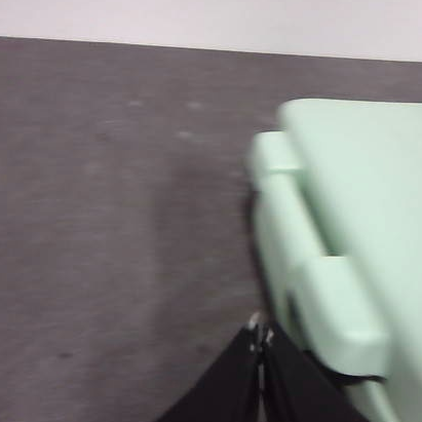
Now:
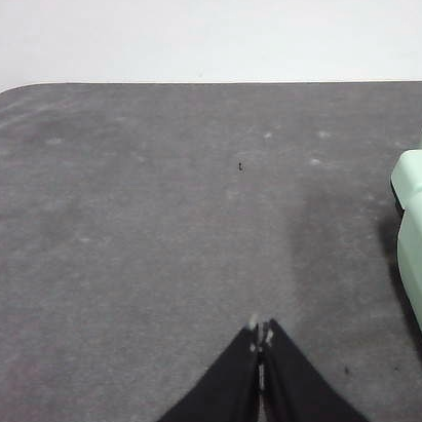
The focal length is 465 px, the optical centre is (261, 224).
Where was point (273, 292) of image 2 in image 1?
[133, 274]
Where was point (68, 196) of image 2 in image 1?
out of view
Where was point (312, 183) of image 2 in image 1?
[180, 157]
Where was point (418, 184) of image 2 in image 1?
[271, 167]
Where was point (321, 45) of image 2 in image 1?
[194, 9]
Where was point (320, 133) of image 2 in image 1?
[191, 104]
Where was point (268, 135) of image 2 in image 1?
[135, 103]
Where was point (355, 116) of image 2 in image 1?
[228, 87]
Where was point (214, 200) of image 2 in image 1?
[71, 175]
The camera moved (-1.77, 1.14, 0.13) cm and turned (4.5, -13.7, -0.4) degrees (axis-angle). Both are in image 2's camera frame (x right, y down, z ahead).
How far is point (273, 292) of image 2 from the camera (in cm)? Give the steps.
In image 1: (133, 274)
Lens distortion: small
Without the rotation = (133, 274) rotated by (-4.5, 13.7, 0.4) degrees = (246, 309)
Parallax in x = 246 - 273 = -27 px
Pixels from centre = 246 - 261 = -15 px
Depth = (focal length * move right - pixels from centre * move ahead) / parallax = (465 * (-1.77) - (-15) * 0.13) / (-27) = (-823.05 - (-1.95)) / (-27) = -821.1 / (-27) = 30.4 cm
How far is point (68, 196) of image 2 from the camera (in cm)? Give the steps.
In image 1: out of view, so can't triangulate
Depth by eye ≈ 41.5 cm
